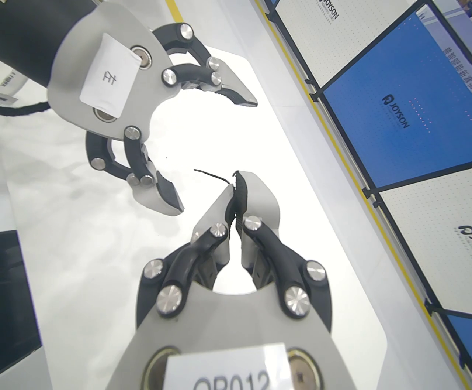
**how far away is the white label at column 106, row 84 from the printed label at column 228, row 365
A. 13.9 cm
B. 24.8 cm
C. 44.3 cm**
A

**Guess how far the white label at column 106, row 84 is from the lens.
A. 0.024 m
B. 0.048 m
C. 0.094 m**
C

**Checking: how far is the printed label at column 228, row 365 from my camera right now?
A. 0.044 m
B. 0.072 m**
A

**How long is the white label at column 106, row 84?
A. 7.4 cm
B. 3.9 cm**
B

